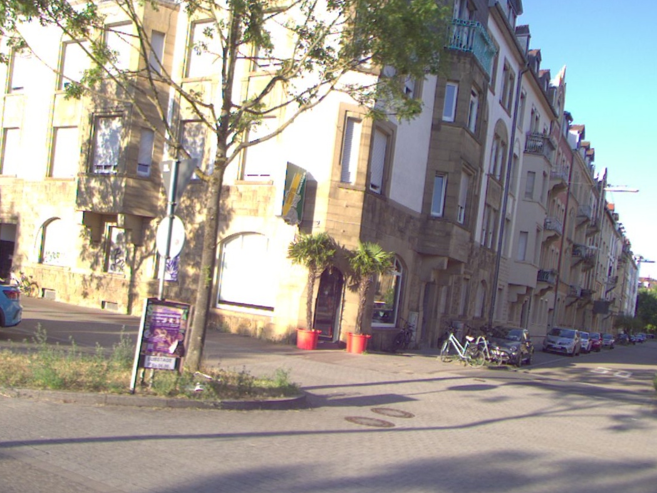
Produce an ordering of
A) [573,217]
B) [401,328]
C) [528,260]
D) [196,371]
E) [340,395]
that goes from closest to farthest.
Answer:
[196,371] → [340,395] → [401,328] → [528,260] → [573,217]

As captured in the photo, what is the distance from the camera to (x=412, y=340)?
2362 cm

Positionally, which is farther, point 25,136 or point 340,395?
point 25,136

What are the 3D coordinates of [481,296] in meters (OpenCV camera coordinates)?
(8.14, 2.62, 33.20)

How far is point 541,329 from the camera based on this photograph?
47.6 metres

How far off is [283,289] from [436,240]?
7186 mm

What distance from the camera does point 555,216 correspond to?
48331mm

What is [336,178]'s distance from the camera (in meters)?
19.3

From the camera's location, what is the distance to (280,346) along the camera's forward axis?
18731mm

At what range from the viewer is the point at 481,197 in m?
30.9

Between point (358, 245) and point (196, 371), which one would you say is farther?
point (358, 245)

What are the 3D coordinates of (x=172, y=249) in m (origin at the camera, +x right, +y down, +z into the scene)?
(-2.17, 0.05, 8.54)

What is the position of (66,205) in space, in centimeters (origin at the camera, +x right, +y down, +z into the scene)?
(-1071, -162, 2512)

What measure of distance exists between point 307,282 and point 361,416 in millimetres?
9628

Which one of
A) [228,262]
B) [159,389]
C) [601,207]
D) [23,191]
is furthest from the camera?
[601,207]

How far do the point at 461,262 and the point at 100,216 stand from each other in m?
14.5

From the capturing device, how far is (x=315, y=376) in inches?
544

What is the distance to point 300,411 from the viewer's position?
9.43m

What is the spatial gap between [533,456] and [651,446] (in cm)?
313

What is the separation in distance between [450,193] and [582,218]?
3783cm

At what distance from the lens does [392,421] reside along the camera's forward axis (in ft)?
31.7

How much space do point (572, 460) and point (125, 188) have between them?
18.0 meters

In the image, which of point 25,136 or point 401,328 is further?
point 25,136
